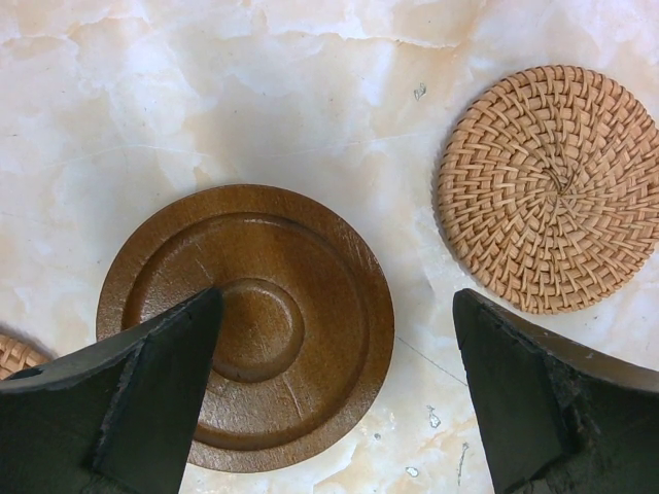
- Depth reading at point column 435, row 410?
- approx. 16.9 cm
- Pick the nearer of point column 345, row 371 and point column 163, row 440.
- point column 163, row 440
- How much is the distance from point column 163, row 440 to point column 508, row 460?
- approx. 8.9 cm
